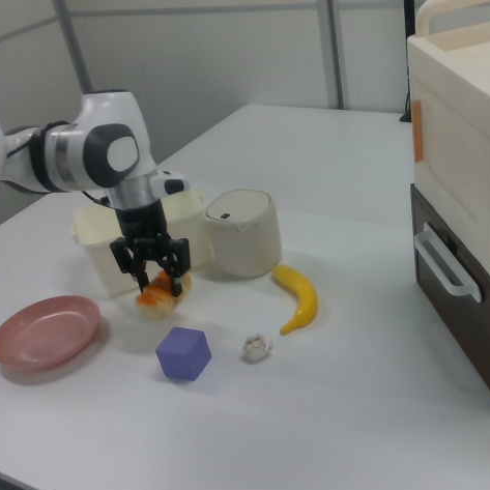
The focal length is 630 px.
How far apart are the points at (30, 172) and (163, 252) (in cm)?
24.6
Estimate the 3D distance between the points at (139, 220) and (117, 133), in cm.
15.9
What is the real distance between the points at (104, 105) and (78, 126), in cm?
5.5
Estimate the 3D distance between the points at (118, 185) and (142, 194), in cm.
3.8
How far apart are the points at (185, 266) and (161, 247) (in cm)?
5.5
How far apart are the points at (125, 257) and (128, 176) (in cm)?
18.0
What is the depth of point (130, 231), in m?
1.021
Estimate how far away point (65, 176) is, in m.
0.885
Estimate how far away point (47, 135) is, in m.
0.893
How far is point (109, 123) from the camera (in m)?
0.912
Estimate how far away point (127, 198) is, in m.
0.988
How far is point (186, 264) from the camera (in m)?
1.073
